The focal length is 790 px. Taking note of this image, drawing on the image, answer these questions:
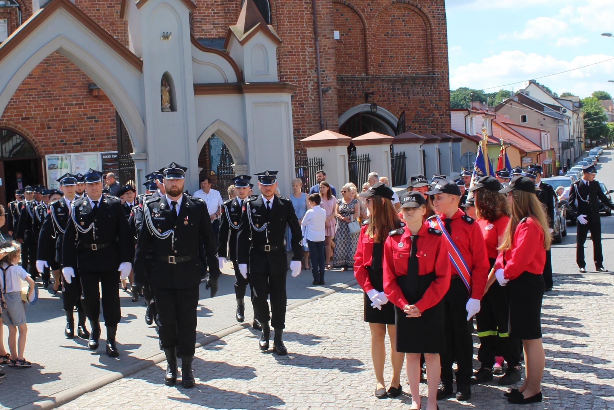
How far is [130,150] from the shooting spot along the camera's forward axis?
22.4m

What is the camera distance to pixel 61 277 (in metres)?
12.4

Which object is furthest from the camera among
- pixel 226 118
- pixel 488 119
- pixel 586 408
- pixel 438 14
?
pixel 488 119

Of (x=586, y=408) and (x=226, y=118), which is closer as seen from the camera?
(x=586, y=408)

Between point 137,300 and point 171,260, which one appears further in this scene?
point 137,300

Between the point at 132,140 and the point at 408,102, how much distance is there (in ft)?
55.8

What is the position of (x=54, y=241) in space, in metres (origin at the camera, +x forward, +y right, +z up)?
(9.56, -3.12, -0.45)

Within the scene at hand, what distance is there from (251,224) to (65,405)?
112 inches

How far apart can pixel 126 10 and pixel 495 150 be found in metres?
46.6

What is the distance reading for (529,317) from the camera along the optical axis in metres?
6.16

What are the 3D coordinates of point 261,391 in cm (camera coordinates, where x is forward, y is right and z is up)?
(679, -39, -159)

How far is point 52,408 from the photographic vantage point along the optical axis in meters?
6.41

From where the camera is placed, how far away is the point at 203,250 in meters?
7.54

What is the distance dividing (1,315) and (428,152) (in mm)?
20596

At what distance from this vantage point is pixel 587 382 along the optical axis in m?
6.85

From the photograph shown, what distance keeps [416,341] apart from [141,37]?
34.8 ft

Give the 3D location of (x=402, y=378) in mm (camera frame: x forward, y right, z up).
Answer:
(7176, 843, -1534)

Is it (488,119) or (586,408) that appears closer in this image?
(586,408)

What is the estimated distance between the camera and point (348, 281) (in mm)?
13450

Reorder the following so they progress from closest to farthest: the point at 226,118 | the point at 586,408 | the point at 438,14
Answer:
the point at 586,408 < the point at 226,118 < the point at 438,14

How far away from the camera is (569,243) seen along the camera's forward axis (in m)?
19.6

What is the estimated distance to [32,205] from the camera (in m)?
13.2

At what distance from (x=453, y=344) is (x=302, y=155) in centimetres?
1829
